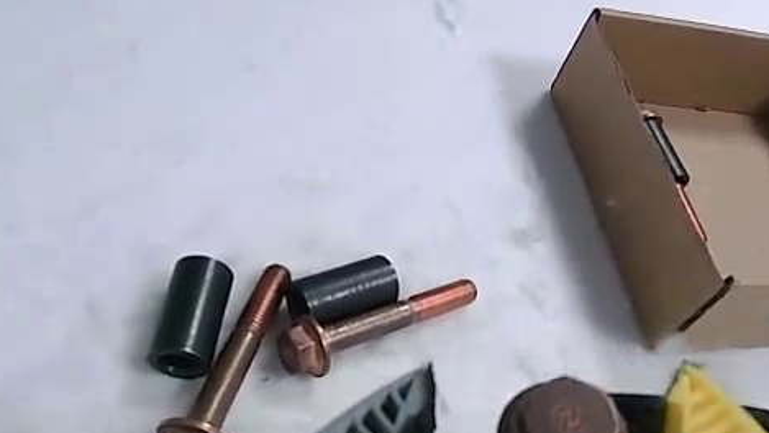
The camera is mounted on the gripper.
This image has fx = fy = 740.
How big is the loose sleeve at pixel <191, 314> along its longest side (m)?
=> 0.038 m
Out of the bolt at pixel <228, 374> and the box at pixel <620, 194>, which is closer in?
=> the bolt
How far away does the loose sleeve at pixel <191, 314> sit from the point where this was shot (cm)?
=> 21.6 cm
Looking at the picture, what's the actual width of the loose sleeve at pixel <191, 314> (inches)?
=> 0.7 in
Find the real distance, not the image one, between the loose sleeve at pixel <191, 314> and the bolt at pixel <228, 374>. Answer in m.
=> 0.021 m
